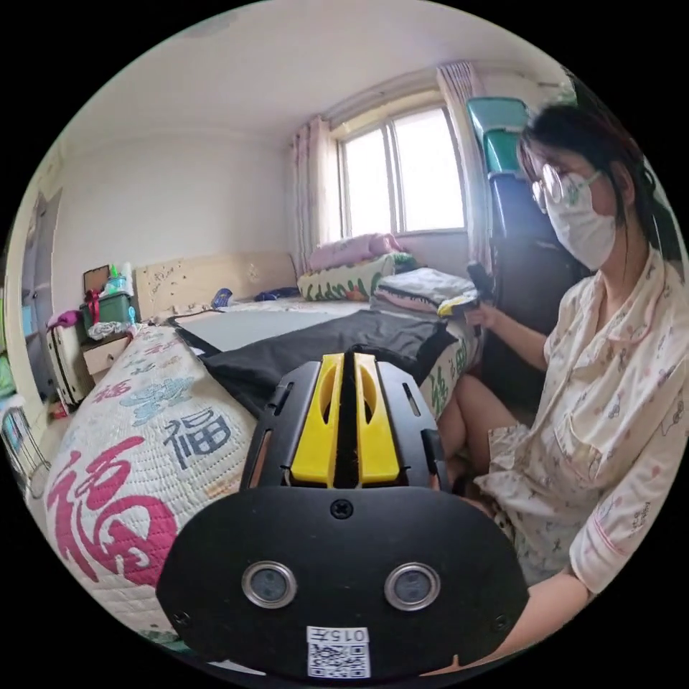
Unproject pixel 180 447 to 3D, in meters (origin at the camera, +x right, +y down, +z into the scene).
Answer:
(-0.220, 0.126, 0.194)

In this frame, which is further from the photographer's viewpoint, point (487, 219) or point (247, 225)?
point (247, 225)

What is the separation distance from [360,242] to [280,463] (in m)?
1.80

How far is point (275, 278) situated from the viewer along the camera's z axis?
2.94m

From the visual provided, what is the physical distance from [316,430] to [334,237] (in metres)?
2.92

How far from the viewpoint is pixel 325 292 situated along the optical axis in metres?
1.80

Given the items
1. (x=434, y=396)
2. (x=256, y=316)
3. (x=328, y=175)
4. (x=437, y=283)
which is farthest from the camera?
(x=328, y=175)

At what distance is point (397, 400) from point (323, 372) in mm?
42

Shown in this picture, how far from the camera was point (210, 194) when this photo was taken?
1917 millimetres

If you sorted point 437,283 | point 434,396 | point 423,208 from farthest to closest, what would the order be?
point 423,208, point 437,283, point 434,396

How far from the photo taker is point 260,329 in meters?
0.73

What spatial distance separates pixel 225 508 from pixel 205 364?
0.45 meters

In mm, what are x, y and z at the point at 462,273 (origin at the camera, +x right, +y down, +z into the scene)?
(1042, -704, 1578)

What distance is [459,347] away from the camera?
68.5cm

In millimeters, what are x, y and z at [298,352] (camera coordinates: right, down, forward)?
(-110, 1, 444)

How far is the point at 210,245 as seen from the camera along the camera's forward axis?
2136 millimetres

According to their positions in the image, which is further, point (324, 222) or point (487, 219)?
point (324, 222)

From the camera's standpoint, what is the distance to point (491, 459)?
0.49 metres

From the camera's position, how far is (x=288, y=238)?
293.1 cm

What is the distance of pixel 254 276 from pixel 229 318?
185.6 cm

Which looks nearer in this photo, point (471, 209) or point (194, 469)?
point (194, 469)

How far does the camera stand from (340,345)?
47.4 centimetres

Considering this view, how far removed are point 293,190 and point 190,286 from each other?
2052 millimetres
